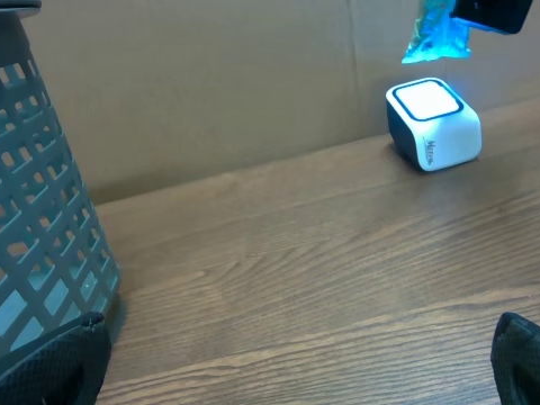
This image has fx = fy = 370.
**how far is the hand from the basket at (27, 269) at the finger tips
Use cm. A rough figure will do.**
21 centimeters

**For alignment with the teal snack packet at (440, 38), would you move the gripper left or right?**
right

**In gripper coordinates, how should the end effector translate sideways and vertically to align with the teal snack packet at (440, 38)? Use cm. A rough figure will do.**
16 centimeters right and 6 centimeters up

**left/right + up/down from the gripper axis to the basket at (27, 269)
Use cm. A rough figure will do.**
17 centimeters left and 6 centimeters down

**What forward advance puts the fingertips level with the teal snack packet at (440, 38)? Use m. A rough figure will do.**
0.37 meters

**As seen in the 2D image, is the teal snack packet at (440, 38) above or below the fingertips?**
above

